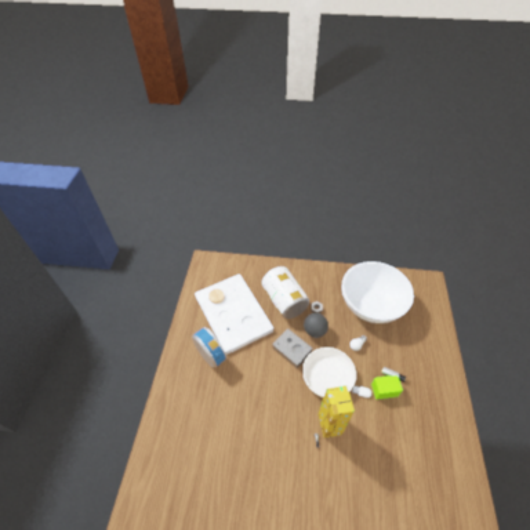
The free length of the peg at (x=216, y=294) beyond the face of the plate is 1.1 centimetres.
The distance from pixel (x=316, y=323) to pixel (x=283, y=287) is 11.3 centimetres.
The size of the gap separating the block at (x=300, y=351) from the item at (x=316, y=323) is 2.0 centimetres.
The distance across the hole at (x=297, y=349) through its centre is 2.7 centimetres.
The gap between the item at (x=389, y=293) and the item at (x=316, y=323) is 6.0 centimetres.
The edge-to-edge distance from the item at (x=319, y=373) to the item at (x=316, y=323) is 2.8 centimetres.
